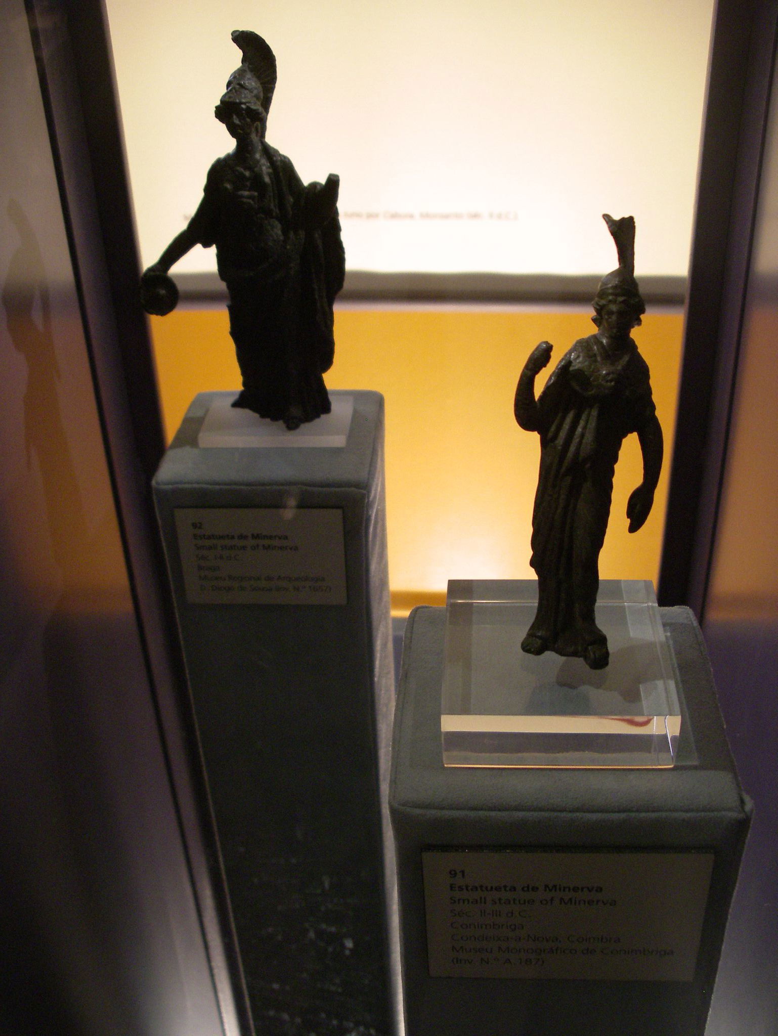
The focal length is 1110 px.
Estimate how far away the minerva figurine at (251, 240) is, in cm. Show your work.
Endpoints: (273, 53), (236, 407)
Real size ≈ 20.0 cm
Apparent size = √((273 - 236)² + (407 - 53)²) = 356 px
Depth = focal length × real size / apparent size = 1110 × 20.0 / 356 = 62.4 cm
